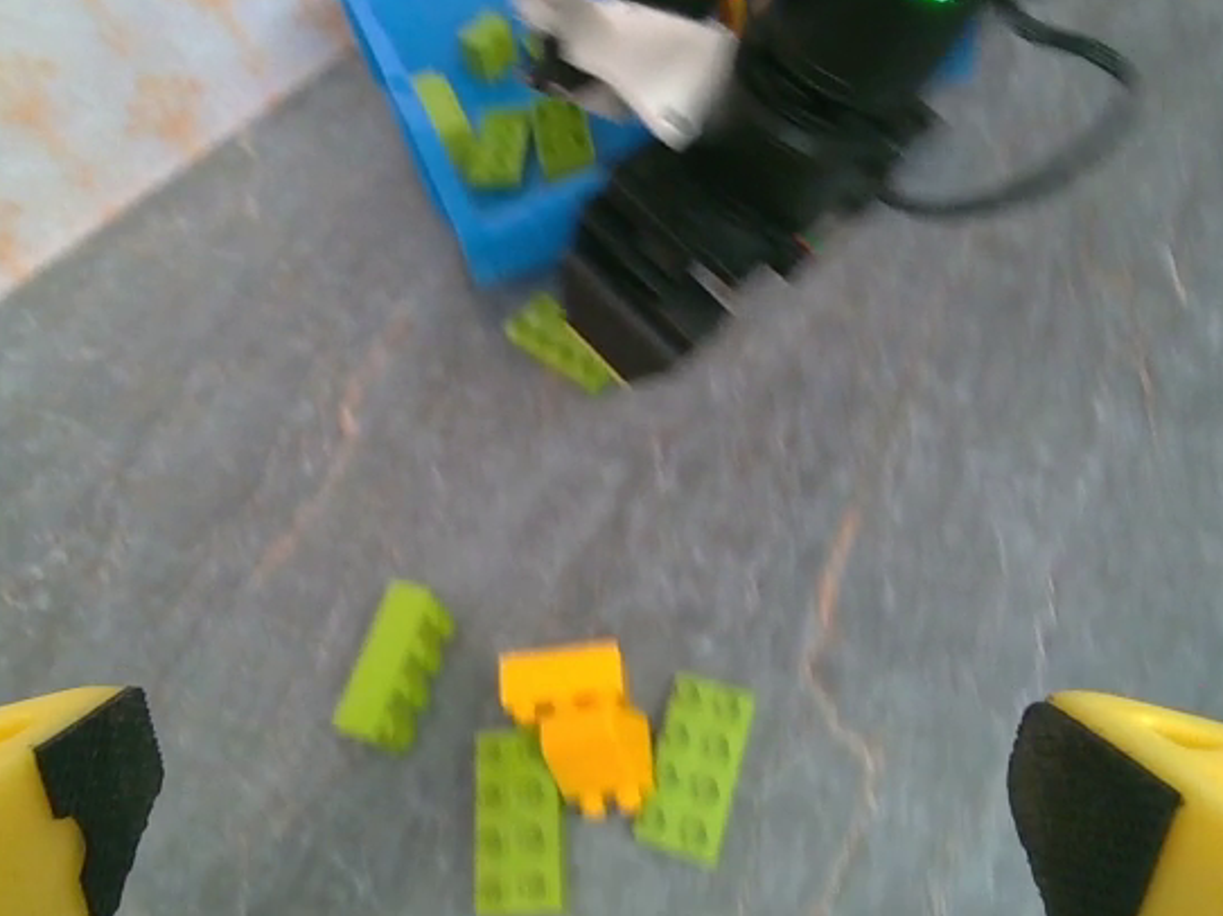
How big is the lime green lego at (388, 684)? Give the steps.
Real span ~ 6.3 cm
Opposite edges: (368, 740), (424, 588)
Span in the image = sqrt((424 - 368)**2 + (740 - 588)**2) = 162 px
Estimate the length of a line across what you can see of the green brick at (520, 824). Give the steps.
Real span ~ 3.3 cm
Opposite edges: (477, 824), (562, 824)
Span in the image = 562 - 477 = 85 px
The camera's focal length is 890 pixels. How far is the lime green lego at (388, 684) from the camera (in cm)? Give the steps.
Depth = focal length * real span / span in the image = 890 * 6.3 / 162 = 34.6 cm
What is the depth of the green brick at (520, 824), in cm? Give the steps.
Depth = focal length * real span / span in the image = 890 * 3.3 / 85 = 34.6 cm
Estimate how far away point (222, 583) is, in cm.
43.2
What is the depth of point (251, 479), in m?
0.464
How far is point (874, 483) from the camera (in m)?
0.401
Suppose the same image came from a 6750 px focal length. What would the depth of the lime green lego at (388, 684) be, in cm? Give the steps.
Depth = focal length * real span / span in the image = 6750 * 6.3 / 162 = 262.5 cm
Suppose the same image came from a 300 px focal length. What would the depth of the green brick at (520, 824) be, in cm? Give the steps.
Depth = focal length * real span / span in the image = 300 * 3.3 / 85 = 11.6 cm
